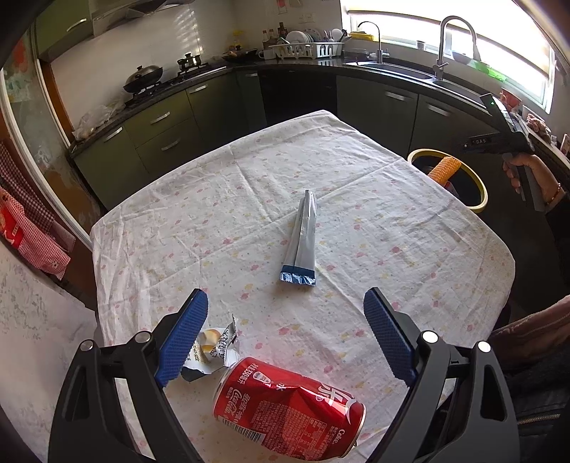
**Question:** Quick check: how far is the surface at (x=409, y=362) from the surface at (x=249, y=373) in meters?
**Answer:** Approx. 0.119 m.

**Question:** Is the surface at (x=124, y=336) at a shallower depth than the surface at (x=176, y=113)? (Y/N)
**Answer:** Y.

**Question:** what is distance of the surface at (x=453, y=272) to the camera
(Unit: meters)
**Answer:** Approx. 0.216 m.

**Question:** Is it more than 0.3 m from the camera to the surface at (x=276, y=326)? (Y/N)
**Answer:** N.

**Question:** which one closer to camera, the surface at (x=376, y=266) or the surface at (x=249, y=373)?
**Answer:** The surface at (x=249, y=373).

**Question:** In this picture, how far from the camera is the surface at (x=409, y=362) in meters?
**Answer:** Approx. 0.060 m.

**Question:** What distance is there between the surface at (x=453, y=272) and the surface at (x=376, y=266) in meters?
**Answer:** Approx. 0.113 m.

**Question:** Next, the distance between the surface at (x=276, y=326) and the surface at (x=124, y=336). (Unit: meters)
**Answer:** Approx. 0.207 m.

